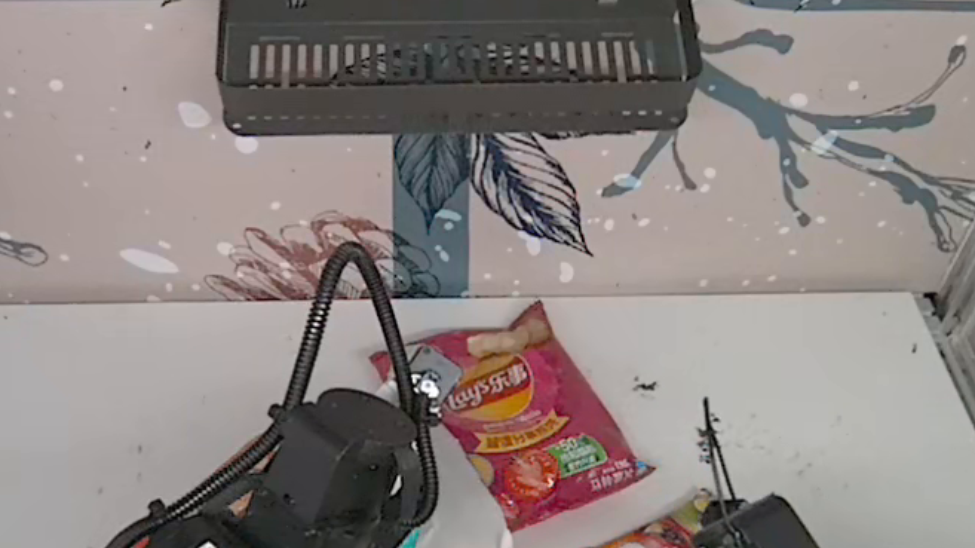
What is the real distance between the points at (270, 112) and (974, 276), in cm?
82.2
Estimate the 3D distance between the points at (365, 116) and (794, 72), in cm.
44.1
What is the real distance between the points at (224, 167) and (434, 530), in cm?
46.9
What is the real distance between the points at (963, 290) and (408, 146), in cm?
65.4
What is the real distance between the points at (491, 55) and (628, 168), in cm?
19.6
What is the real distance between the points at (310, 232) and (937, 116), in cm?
65.8
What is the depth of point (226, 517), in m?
0.598
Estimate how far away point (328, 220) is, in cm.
119.7
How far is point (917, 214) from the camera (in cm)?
119.1
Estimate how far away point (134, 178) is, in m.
1.146
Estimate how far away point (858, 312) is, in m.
1.225
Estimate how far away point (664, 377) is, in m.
1.174
